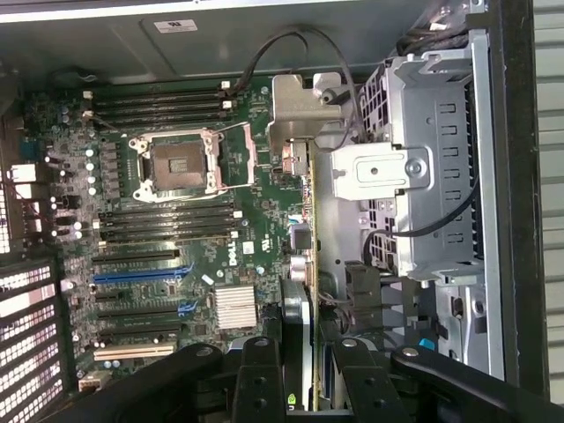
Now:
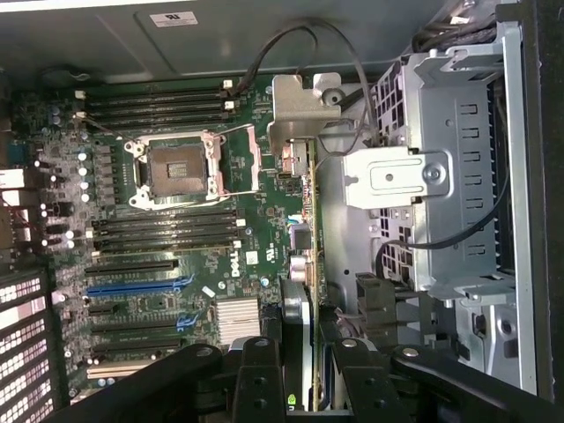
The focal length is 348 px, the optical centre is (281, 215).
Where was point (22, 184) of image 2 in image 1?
[34, 178]
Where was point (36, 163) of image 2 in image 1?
[46, 159]
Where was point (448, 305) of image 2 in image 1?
[425, 285]
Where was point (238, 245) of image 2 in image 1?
[235, 235]
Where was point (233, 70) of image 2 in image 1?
[231, 71]
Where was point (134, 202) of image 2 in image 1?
[138, 195]
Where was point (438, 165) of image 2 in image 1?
[419, 159]
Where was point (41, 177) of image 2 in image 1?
[51, 172]
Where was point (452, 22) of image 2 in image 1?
[431, 28]
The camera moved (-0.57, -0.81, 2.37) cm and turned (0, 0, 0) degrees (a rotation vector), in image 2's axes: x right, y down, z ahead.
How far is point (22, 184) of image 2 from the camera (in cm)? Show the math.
Same point in image 1: (34, 178)
Lens distortion: small
Without the rotation = (34, 178) rotated by (0, 0, 0) degrees = (34, 178)
Disparity in x = 34 − 22 = 12 px
Pixels from centre = 34 − 281 = -247 px
Depth = (focal length × move right − pixels from centre × move ahead) ÷ disparity = (348 × (-0.57) − (-247) × 2.37) ÷ 12 = (-198.36 − (-585.39)) ÷ 12 = 387.03 ÷ 12 = 32.3 cm
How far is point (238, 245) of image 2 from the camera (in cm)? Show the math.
Same point in image 1: (235, 235)
Lens distortion: small
Without the rotation = (235, 235) rotated by (0, 0, 0) degrees = (235, 235)
Disparity in y = 235 − 245 = -10 px
Pixels from centre = 235 − 215 = 20 px
Depth = (focal length × move down − pixels from centre × move ahead) ÷ disparity = (348 × (-0.81) − 20 × 2.37) ÷ (-10) = (-281.88 − 47.4) ÷ (-10) = -329.28 ÷ (-10) = 32.9 cm
